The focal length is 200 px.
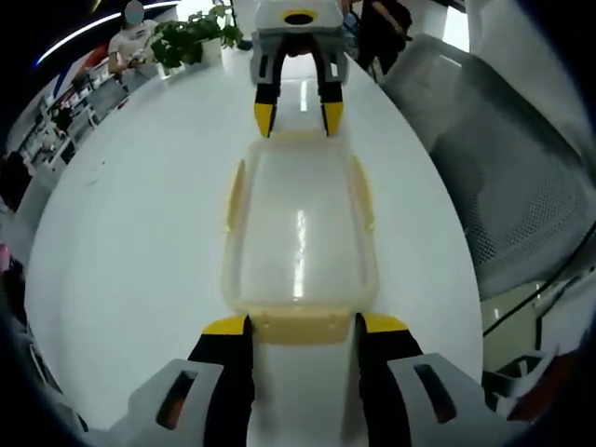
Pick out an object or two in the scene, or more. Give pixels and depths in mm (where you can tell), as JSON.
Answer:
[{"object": "white table", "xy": [130, 213]}, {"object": "plant", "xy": [192, 39]}, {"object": "mesh chair", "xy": [503, 157]}, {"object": "container", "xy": [300, 229], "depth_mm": 154}]

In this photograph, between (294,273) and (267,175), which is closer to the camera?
(294,273)

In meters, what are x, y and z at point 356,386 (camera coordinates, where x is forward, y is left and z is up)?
(0.098, -0.036, -0.111)

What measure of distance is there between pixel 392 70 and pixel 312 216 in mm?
390

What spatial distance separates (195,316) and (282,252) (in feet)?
0.28

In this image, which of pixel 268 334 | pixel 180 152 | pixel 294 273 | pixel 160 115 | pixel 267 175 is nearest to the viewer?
pixel 268 334

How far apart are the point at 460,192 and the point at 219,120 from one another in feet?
1.15

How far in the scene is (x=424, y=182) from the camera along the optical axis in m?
0.18

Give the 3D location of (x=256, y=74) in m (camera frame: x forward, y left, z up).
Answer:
(0.155, 0.048, 0.154)

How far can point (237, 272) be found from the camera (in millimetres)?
136

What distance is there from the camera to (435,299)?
0.12 meters

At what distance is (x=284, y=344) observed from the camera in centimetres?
11.3

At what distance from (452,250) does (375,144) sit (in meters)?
0.15

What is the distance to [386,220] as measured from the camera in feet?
0.53

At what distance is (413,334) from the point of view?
0.373 feet

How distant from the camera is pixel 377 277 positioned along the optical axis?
0.451 ft

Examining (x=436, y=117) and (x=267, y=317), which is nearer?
(x=267, y=317)

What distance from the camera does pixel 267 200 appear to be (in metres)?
0.17
